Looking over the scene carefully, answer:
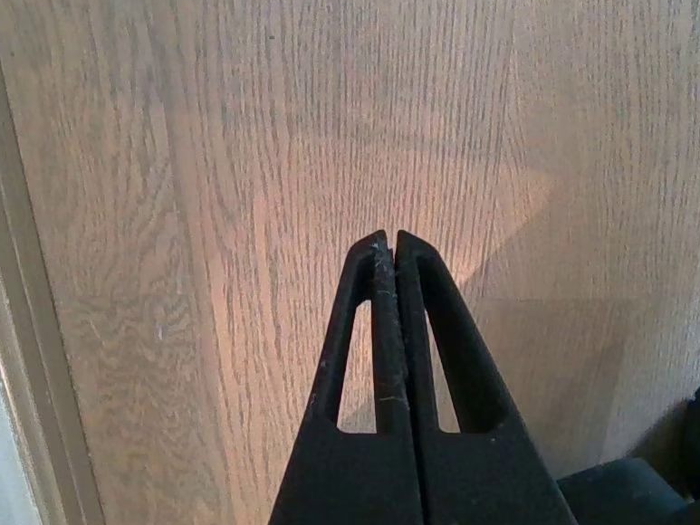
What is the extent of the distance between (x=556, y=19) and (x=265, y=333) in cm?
33.7

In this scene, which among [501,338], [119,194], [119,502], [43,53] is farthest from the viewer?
[119,502]

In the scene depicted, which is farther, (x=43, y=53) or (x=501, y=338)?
(x=501, y=338)

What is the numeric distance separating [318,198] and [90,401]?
0.292 metres

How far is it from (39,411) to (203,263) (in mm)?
183

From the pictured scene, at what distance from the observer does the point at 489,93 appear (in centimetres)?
44.7

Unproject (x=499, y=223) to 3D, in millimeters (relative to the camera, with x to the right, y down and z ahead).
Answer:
(121, -31, 487)

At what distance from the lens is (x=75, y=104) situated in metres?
0.442

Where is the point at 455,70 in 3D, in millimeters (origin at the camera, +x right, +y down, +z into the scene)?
(77, -141, 441)

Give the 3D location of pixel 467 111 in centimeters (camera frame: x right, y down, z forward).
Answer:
(8.8, -11.3, 45.2)

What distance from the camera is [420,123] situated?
45.5cm

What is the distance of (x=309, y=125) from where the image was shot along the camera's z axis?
1.490 ft

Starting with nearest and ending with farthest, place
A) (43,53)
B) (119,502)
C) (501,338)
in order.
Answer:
(43,53) < (501,338) < (119,502)

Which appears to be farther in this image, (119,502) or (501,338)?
(119,502)

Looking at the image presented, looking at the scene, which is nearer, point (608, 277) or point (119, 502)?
point (608, 277)

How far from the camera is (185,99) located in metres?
0.444

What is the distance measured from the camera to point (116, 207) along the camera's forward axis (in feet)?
1.555

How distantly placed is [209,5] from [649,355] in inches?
18.42

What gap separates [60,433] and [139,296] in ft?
0.479

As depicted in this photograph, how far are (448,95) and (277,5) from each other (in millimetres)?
139

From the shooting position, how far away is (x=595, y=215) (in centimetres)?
48.4

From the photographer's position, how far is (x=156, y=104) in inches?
17.50

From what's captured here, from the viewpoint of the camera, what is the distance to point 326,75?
440mm
